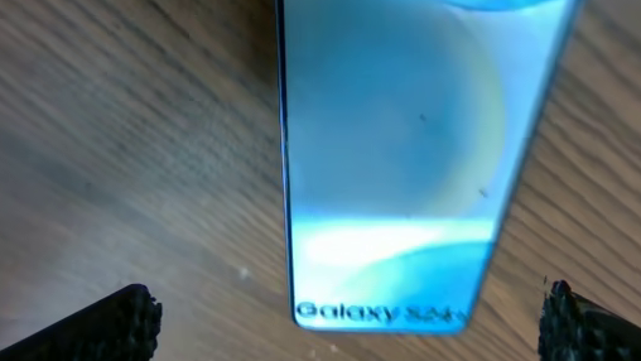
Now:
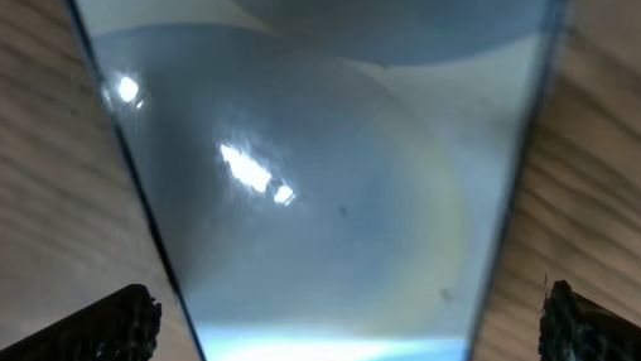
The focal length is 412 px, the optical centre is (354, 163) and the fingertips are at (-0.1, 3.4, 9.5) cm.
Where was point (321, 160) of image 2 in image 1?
[408, 81]
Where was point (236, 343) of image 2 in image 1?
[316, 233]
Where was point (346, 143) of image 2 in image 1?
[428, 68]
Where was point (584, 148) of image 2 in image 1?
[589, 86]
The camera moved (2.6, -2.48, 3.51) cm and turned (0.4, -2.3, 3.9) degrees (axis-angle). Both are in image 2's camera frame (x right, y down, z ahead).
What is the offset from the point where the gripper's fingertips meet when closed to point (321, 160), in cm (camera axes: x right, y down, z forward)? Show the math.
Match in image 1: (408, 81)
Lens distortion: small
With the camera's turn undone = (408, 81) rotated by (-0.4, 2.3, -3.9) degrees = (419, 79)
Disparity in x = 419 - 321 = 98 px
Pixels from centre = 419 - 354 = 65 px
Depth = (focal length × move right - pixels from centre × move ahead) / disparity = (412 × 2.6 - 65 × 3.51) / 98 = (1071.2 - 228.15) / 98 = 843.05 / 98 = 8.6 cm
Right of the camera = (x - centre x) × depth / focal length = (321 - 354) × 8.6 / 412 = -0.7 cm
Down from the camera = (y - centre y) × depth / focal length = (160 - 163) × 8.6 / 412 = -0.1 cm
Offset = (right, down, depth) - fingertips = (-0.7, -0.1, 8.6) - (-0.1, 3.4, 9.5) = (-0.6, -3.5, -0.9) cm
Between the fingers? no
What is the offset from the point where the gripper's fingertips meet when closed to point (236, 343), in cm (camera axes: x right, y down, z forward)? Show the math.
Match in image 1: (316, 233)
Lens distortion: small
With the camera's turn undone = (316, 233) rotated by (-0.4, 2.3, -3.9) degrees = (338, 238)
Disparity in y = 238 - 343 = -105 px
Pixels from centre = 238 - 163 = 75 px
Depth = (focal length × move down - pixels from centre × move ahead) / disparity = (412 × (-2.48) - 75 × 3.51) / (-105) = (-1021.76 - 263.25) / (-105) = -1285.01 / (-105) = 12.2 cm
Right of the camera = (x - centre x) × depth / focal length = (236 - 354) × 12.2 / 412 = -3.5 cm
Down from the camera = (y - centre y) × depth / focal length = (343 - 163) × 12.2 / 412 = 5.3 cm
Offset = (right, down, depth) - fingertips = (-3.5, 5.3, 12.2) - (-0.1, 3.4, 9.5) = (-3.4, 1.9, 2.7) cm
Between the fingers? no
